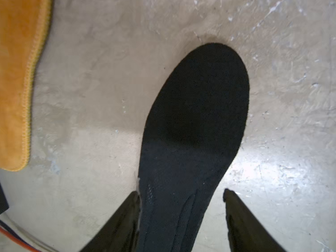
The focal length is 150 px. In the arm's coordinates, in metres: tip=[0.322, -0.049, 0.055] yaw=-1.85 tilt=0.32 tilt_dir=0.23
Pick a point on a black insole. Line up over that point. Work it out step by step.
Black insole: at (196, 105)
Spot straight below the gripper: (191, 166)
Error right in the picture ≈ 0.004 m
Error up in the picture ≈ 0.052 m
Picture right, in the arm's axes = (cos(yaw), sin(yaw)) = (cos(-1.85), sin(-1.85)) = (-0.276, -0.961)
Picture up, in the arm's axes = (-sin(yaw), cos(yaw)) = (0.961, -0.276)
Move = error right × picture right + error up × picture up = 0.004 × (-0.276, -0.961) + 0.052 × (0.961, -0.276) = (0.049, -0.018) m
Goal = tip + move = (0.322, -0.049) + (0.049, -0.018) = (0.371, -0.067) m
Length of the move = √(0.049² + (-0.018)²) = 0.052 m
Lined up already (within 0.02 m)? 0.052 ≥ 0.02, so no
